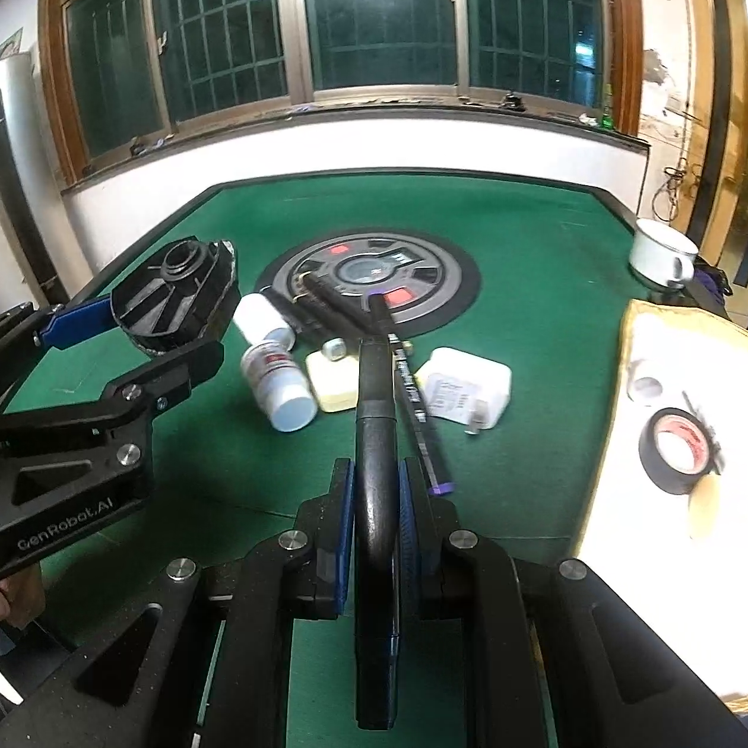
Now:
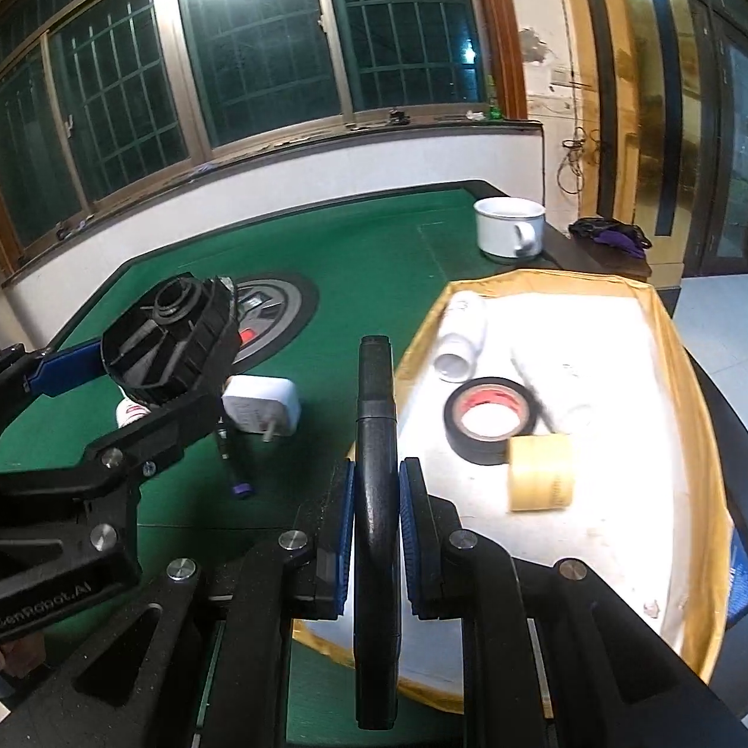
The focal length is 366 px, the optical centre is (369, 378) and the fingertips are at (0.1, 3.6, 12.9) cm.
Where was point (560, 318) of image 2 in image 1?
[721, 365]
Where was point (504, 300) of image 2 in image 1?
[679, 332]
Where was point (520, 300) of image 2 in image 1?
[692, 337]
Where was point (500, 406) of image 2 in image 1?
[680, 439]
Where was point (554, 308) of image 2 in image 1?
[717, 354]
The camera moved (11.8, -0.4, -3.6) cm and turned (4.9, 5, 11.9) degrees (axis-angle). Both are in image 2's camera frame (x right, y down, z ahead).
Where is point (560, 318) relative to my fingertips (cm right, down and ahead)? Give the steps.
Same point in image 1: (721, 365)
Lens distortion: too large to triangulate
Estimated depth ≈ 26.0 cm
Right of the camera ≈ 15.2 cm
Down from the camera ≈ -4.8 cm
From the fingertips = (right, down, depth) - fingertips = (15.2, -4.8, 26.0) - (0.1, 3.6, 12.9) = (15.1, -8.4, 13.1) cm
Between the fingers? no
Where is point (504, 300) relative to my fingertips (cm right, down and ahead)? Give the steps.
Same point in image 1: (679, 332)
Lens distortion: too large to triangulate
Estimated depth ≈ 28.6 cm
Right of the camera ≈ 11.3 cm
Down from the camera ≈ -6.6 cm
From the fingertips = (right, down, depth) - fingertips = (11.3, -6.6, 28.6) - (0.1, 3.6, 12.9) = (11.2, -10.2, 15.7) cm
Between the fingers? no
